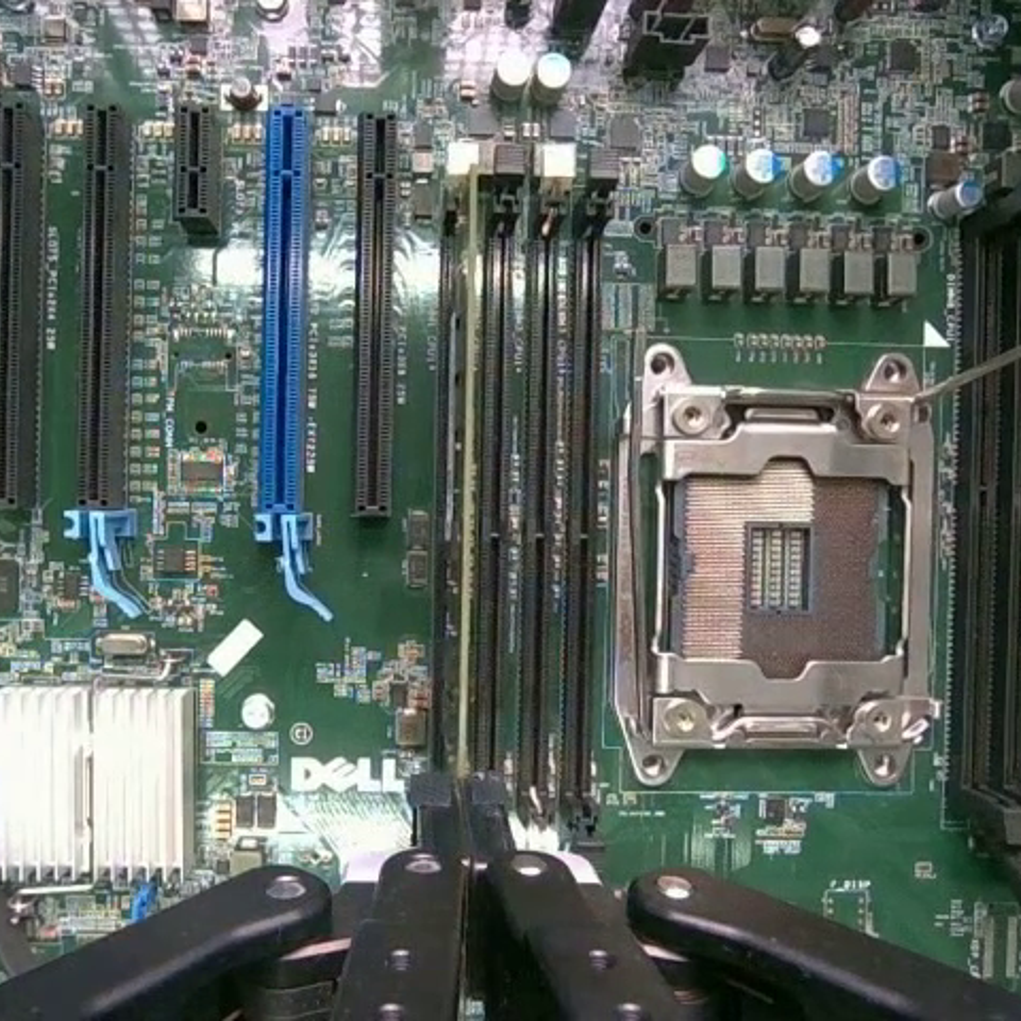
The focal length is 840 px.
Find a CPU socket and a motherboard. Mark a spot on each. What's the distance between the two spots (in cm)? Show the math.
CPU socket: pixel (771, 509), depth ~ 19.5 cm
Motherboard: pixel (445, 371), depth ~ 19.4 cm
Gap across the image ~ 8.3 cm
Depth gap = 19.5 - 19.4 = 0.1 cm
Total distance = sqrt(gap across the image**2 + depth gap**2) = sqrt(8.3**2 + 0.1**2) = 8.3 cm
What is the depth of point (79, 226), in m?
0.192
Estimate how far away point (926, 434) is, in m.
0.198
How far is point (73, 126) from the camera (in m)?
0.192
